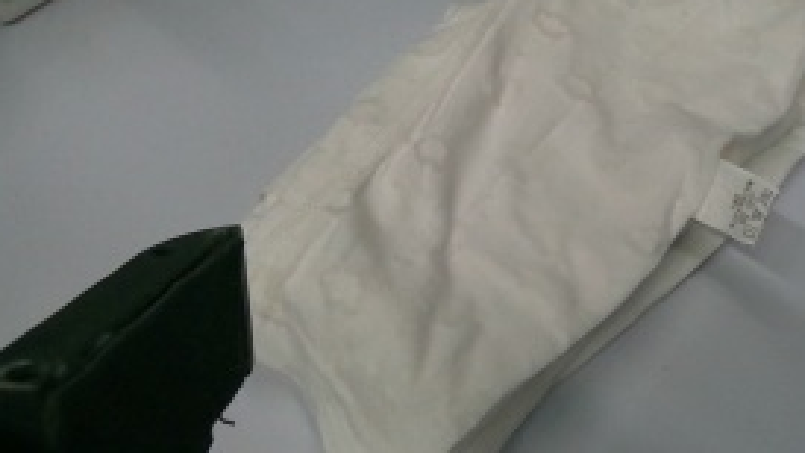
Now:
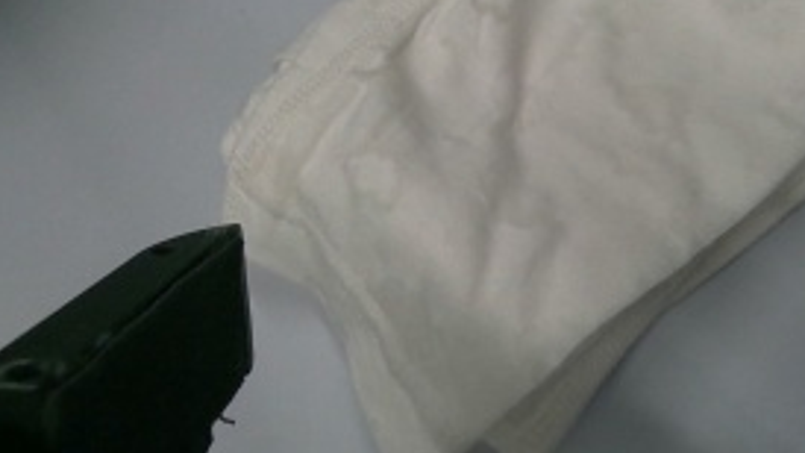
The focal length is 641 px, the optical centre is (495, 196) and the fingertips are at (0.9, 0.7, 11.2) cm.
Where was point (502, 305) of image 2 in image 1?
[436, 382]
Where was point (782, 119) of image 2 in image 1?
[634, 247]
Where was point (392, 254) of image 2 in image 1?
[356, 347]
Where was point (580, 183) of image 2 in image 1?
[493, 293]
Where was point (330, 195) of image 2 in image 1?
[309, 302]
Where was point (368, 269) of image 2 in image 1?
[337, 357]
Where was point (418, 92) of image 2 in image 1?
[375, 224]
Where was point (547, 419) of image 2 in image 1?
out of view
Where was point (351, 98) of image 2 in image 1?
[325, 228]
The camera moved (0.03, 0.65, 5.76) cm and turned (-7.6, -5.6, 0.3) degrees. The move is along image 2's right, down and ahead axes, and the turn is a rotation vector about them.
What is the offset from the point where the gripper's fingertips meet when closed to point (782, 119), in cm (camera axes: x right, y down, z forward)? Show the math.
Same point in image 1: (634, 247)
Lens distortion: small
Corrected for the turn = (634, 247) rotated by (7.6, 5.6, -0.3) degrees = (701, 161)
Parallax in x = 701 − 782 = -81 px
Pixels from centre = 701 − 495 = 206 px
Depth = (focal length × move right − pixels from centre × move ahead) / parallax = (641 × 0.03 − 206 × 5.76) / (-81) = (19.23 − 1186.56) / (-81) = -1167.33 / (-81) = 14.4 cm
Right of the camera = (x − centre x) × depth / focal length = (782 − 495) × 14.4 / 641 = 6.4 cm
Down from the camera = (y − centre y) × depth / focal length = (119 − 196) × 14.4 / 641 = -1.7 cm
From the fingertips = (right, down, depth) − fingertips = (6.4, -1.7, 14.4) − (0.9, 0.7, 11.2) = (5.5, -2.4, 3.2) cm
Would closing now pinch that exact spot? no
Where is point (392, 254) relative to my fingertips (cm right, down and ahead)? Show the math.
Same point in image 1: (356, 347)
Lens distortion: small
Corrected for the turn = (356, 347) rotated by (7.6, 5.6, -0.3) degrees = (423, 258)
Parallax in x = 423 − 392 = 31 px
Pixels from centre = 423 − 495 = -72 px
Depth = (focal length × move right − pixels from centre × move ahead) / parallax = (641 × 0.03 − (-72) × 5.76) / 31 = (19.23 − (-414.72)) / 31 = 433.95 / 31 = 14.0 cm
Right of the camera = (x − centre x) × depth / focal length = (392 − 495) × 14.0 / 641 = -2.2 cm
Down from the camera = (y − centre y) × depth / focal length = (254 − 196) × 14.0 / 641 = 1.3 cm
From the fingertips = (right, down, depth) − fingertips = (-2.2, 1.3, 14.0) − (0.9, 0.7, 11.2) = (-3.1, 0.6, 2.8) cm
Would closing now pinch that exact spot? no
